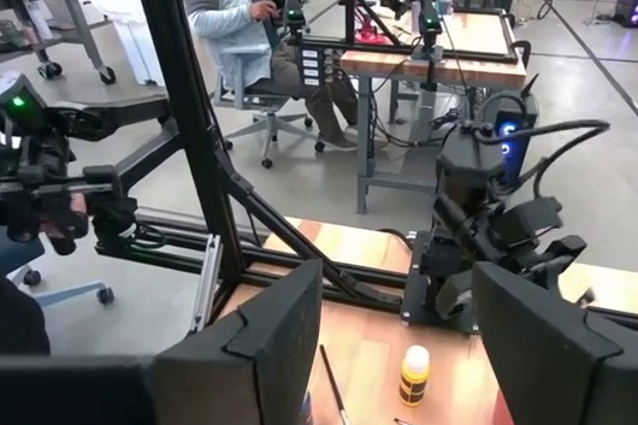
The up/down offset of the yellow bottle located at (413,377) from the tool axis, in the tool frame, is 30.2 cm down.
The fingertips would draw level with the yellow bottle located at (413,377) after a forward move of 27.9 cm.
